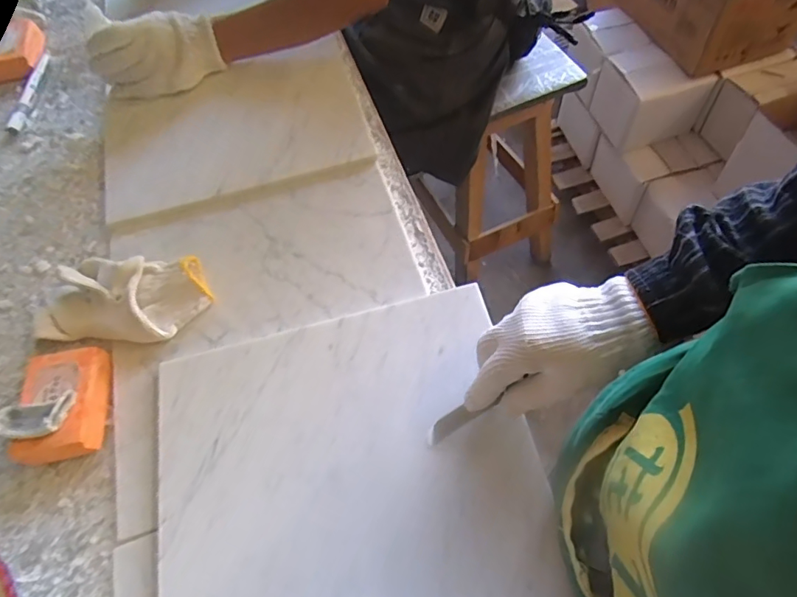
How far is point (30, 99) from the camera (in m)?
0.657
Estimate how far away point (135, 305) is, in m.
0.473
